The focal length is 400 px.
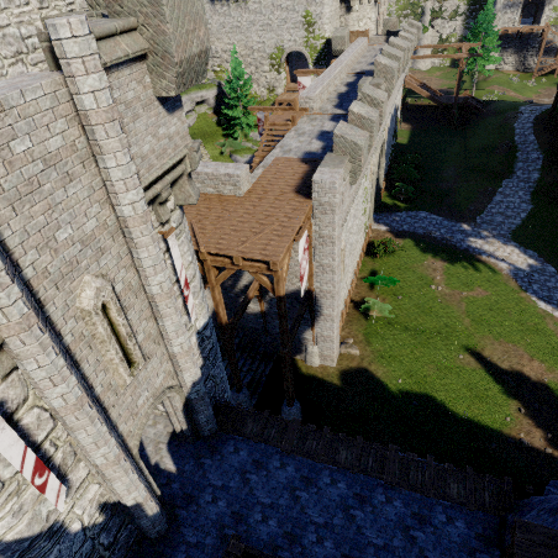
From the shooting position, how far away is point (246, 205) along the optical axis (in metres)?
15.8

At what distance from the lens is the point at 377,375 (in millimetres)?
20793

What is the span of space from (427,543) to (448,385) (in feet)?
36.9

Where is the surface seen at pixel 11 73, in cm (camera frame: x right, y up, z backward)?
(-638, 491, -915)

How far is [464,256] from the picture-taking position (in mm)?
28378

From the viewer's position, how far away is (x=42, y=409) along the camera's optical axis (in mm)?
6670

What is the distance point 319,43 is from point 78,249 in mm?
41350

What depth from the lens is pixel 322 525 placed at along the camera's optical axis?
10368 millimetres

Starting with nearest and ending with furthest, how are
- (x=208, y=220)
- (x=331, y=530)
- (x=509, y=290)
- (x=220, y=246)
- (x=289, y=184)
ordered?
(x=331, y=530) → (x=220, y=246) → (x=208, y=220) → (x=289, y=184) → (x=509, y=290)

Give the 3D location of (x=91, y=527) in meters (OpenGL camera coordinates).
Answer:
(-4.02, -5.32, -8.38)

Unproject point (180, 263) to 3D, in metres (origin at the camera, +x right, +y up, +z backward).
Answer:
(-2.42, 0.38, -9.60)

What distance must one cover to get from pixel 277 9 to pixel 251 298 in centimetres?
3502

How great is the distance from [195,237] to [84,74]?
8.51m

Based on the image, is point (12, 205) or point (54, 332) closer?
point (12, 205)

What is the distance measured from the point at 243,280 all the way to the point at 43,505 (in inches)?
530

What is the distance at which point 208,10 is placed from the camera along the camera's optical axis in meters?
41.4

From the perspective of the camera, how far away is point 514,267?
2703 cm

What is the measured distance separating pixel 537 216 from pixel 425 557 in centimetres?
2893

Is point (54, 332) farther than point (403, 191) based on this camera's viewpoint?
No

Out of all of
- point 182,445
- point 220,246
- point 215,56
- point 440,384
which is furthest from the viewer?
point 215,56

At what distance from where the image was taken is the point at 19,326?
5403 mm

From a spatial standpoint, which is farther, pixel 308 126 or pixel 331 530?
pixel 308 126

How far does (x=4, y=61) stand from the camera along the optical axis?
895 cm
